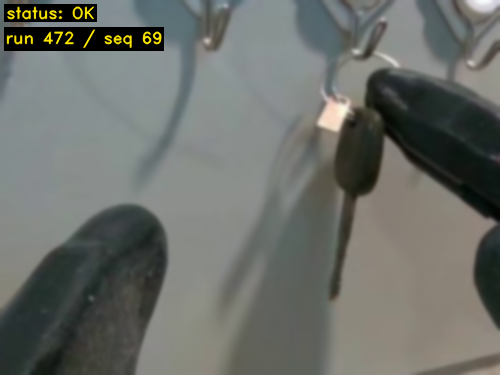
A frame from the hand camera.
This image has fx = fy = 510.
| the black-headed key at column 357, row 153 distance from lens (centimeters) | 19.1 |
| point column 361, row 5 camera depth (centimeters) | 20.8 |
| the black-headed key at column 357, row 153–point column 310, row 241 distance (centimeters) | 5.4 |
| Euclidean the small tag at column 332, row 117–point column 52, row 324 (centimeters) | 16.9 |
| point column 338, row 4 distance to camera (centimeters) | 20.6 |
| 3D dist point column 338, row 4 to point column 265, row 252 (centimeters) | 10.9 |
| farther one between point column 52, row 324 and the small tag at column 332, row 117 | small tag at column 332, row 117 |
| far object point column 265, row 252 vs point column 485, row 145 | point column 265, row 252 |
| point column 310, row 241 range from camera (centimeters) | 22.8 |
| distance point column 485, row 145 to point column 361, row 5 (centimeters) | 8.0 |
